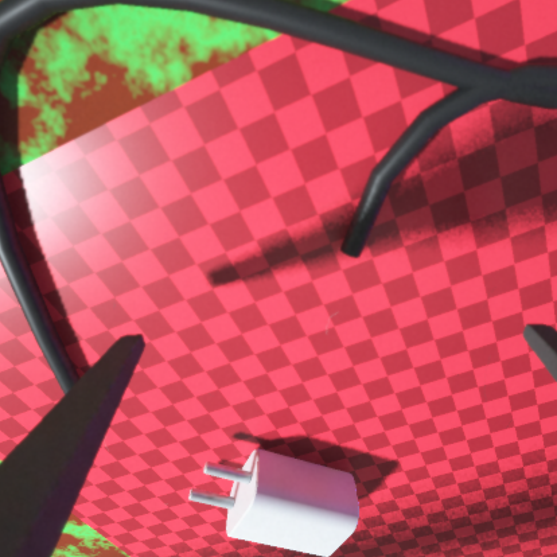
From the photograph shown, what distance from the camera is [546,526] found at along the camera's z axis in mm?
195

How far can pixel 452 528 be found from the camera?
0.643 ft

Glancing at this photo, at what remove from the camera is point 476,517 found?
19.1 centimetres

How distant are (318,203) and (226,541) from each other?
0.186 meters

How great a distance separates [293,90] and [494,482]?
187 millimetres

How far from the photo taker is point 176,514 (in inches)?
7.47

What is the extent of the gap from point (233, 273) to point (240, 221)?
18 mm

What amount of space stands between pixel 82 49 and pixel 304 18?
51 millimetres

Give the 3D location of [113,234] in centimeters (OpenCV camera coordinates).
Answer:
(-4.7, -1.3, 11.3)

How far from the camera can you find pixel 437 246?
11.3 cm

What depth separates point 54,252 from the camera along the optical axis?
116mm

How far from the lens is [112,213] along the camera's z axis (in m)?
0.110

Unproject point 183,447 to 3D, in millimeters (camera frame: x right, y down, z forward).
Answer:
(-39, 69, 163)

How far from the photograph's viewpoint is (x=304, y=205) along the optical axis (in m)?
0.107
